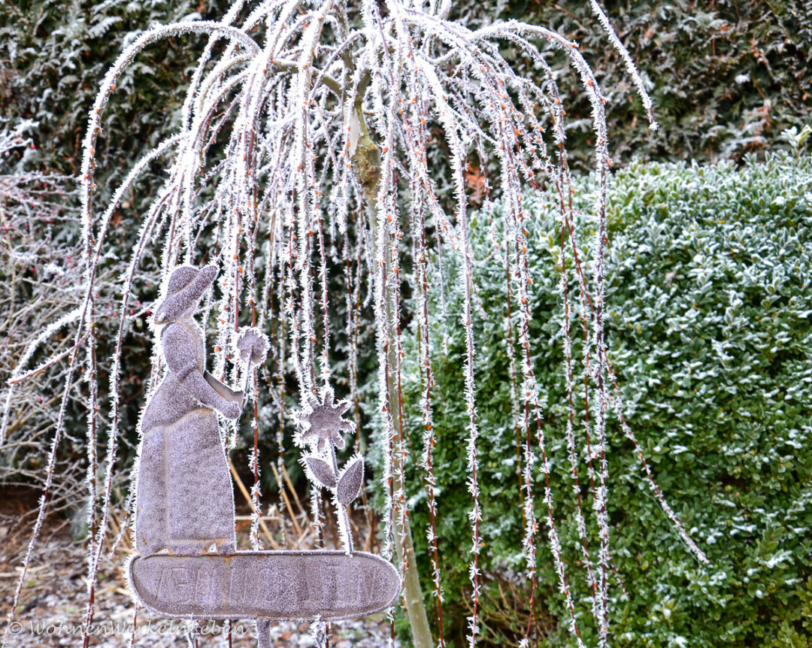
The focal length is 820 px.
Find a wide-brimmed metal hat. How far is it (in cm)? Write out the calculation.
Location: (183, 292)
Opposite edges: (155, 322), (212, 264)
Size in pixels = √((212 - 155)² + (322 - 264)²) = 81 px
Actual size ≈ 9.1 cm
Distance from the camera = focal length × actual size / size in pixels = 820 × 9.1 / 81 = 92.1 cm
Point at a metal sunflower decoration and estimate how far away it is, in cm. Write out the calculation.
Location: (323, 453)
Opposite edges: (313, 395), (351, 552)
Size in pixels = √((351 - 313)² + (552 - 395)²) = 162 px
Actual size ≈ 17.8 cm
Distance from the camera = focal length × actual size / size in pixels = 820 × 17.8 / 162 = 90.1 cm
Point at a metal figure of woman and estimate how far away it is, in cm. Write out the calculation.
Location: (186, 436)
Opposite edges: (183, 553), (186, 265)
Size in pixels = √((186 - 183)² + (553 - 265)²) = 288 px
Actual size ≈ 32.1 cm
Distance from the camera = focal length × actual size / size in pixels = 820 × 32.1 / 288 = 91.4 cm
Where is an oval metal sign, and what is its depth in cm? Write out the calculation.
Location: (265, 585)
Opposite edges: (131, 585), (399, 585)
Size in pixels = 399 - 131 = 268 px
Actual size ≈ 29.7 cm
Distance from the camera = focal length × actual size / size in pixels = 820 × 29.7 / 268 = 90.9 cm
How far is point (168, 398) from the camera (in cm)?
92.2
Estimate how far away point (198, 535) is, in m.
0.91
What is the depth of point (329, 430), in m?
0.90
